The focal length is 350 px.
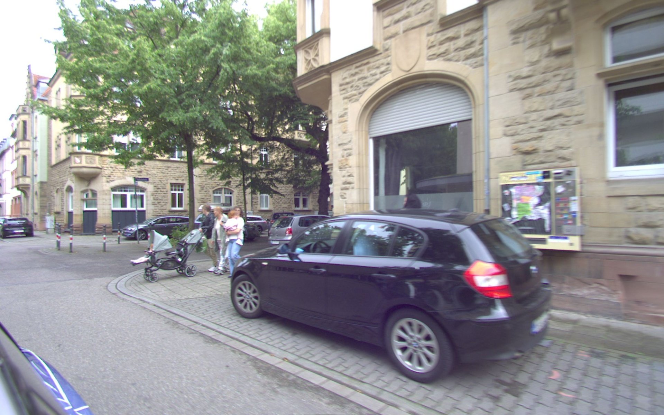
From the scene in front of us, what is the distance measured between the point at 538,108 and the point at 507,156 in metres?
0.72

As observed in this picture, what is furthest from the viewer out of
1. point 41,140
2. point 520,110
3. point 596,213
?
point 41,140

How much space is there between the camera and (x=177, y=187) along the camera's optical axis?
26636 mm

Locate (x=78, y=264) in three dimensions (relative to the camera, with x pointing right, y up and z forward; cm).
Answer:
(-759, -172, 1054)

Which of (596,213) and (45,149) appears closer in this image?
(596,213)

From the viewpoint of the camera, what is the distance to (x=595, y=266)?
4298 mm

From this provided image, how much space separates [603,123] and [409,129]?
3.02 m

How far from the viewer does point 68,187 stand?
24.6 meters

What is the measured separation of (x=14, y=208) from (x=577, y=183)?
6054 centimetres

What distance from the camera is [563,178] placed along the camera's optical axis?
14.0ft

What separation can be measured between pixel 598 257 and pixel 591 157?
122 centimetres

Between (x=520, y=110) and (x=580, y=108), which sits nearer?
(x=580, y=108)

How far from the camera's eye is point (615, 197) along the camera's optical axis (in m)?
4.22

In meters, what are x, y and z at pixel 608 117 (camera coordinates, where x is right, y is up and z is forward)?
(3.53, 1.09, 4.34)

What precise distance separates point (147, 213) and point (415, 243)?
25.2 metres

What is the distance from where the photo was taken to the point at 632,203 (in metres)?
4.13

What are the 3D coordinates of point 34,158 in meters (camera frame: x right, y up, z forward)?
(-29.27, 4.67, 34.57)

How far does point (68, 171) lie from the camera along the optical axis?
24.4 m

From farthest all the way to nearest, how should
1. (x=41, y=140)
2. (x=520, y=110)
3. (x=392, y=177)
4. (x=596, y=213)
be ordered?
(x=41, y=140)
(x=392, y=177)
(x=520, y=110)
(x=596, y=213)

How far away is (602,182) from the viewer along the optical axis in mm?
4285

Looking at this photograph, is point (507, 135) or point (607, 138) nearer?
point (607, 138)

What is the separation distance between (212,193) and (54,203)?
12.9 m

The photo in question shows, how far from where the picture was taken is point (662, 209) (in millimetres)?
3938
